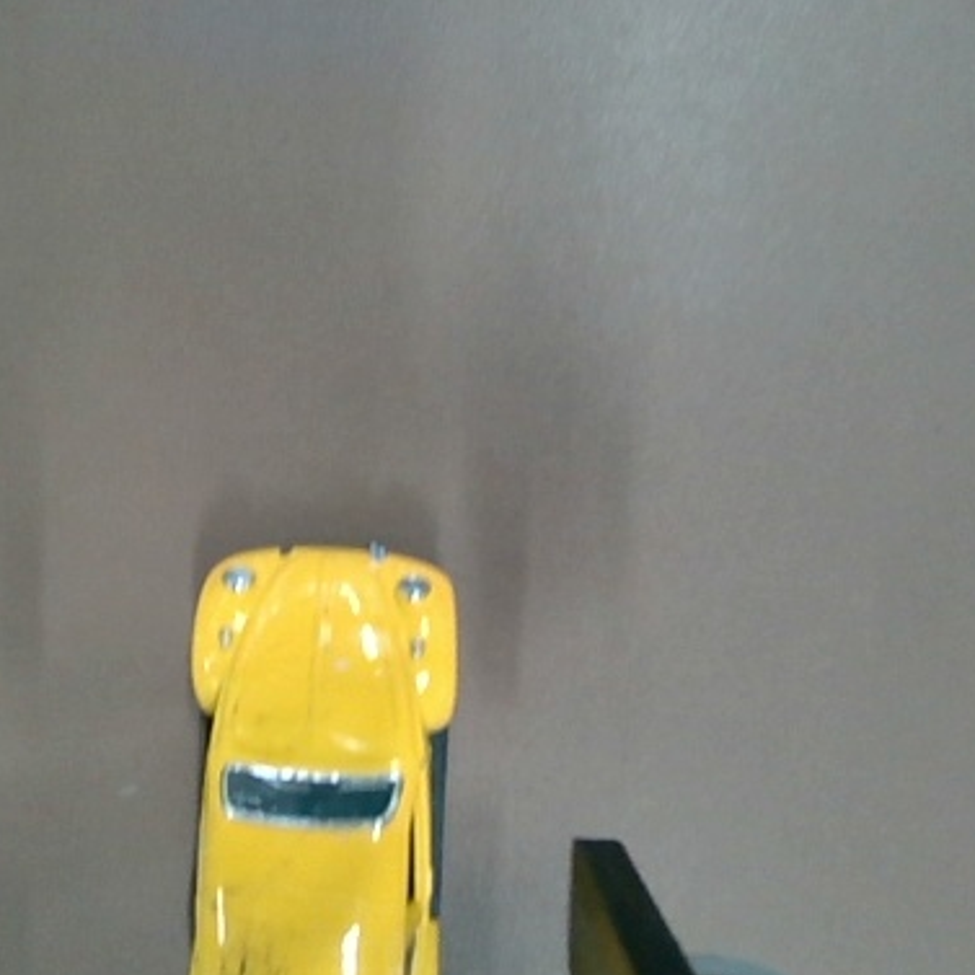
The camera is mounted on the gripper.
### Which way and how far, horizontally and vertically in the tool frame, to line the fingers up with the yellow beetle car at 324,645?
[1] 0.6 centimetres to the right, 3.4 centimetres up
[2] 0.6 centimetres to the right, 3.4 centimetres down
1

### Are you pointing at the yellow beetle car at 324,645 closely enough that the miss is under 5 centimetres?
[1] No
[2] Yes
2

